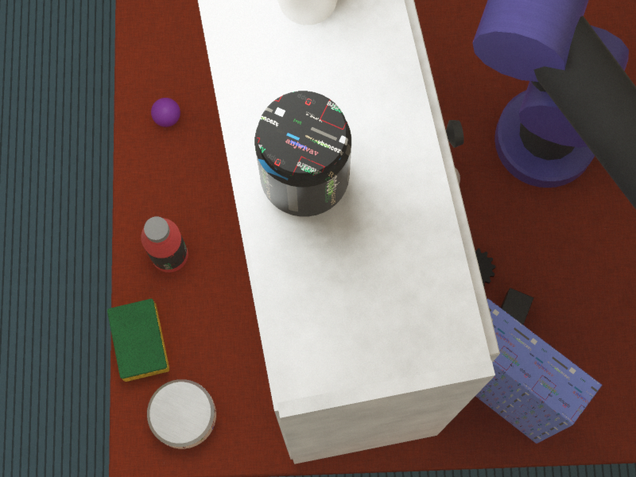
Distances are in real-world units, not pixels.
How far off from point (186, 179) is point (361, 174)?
57.4cm

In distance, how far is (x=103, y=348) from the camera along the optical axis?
237.4 cm

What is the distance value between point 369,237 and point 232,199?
0.56m

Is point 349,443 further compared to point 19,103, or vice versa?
point 19,103

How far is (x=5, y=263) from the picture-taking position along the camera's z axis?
7.957 ft

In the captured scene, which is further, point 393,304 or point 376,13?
point 376,13

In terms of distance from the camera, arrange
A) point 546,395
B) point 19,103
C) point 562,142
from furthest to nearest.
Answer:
point 19,103 → point 562,142 → point 546,395

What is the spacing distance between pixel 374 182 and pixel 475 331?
16.0 centimetres

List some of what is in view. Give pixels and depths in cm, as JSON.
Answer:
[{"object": "jar", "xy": [303, 153], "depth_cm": 89.5}, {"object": "bottle", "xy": [164, 244], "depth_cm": 140.1}]

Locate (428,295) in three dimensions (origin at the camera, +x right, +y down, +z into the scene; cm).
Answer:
(9.6, 4.9, 97.4)

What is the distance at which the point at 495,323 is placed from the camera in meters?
1.26

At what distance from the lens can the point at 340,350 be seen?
96.1 cm

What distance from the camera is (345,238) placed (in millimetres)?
988

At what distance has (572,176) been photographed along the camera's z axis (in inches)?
59.08

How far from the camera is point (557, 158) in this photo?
59.10 inches

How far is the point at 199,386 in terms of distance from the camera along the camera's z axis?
4.671 ft

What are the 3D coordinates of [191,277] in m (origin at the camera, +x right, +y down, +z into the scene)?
(-0.168, 0.051, 1.497)

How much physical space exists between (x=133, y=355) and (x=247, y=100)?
0.53m
